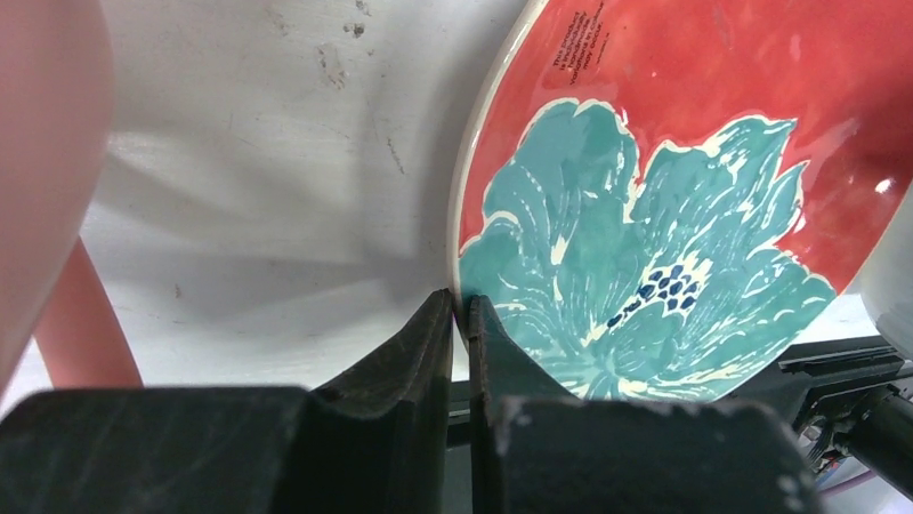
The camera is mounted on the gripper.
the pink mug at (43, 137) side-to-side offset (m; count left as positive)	+0.084
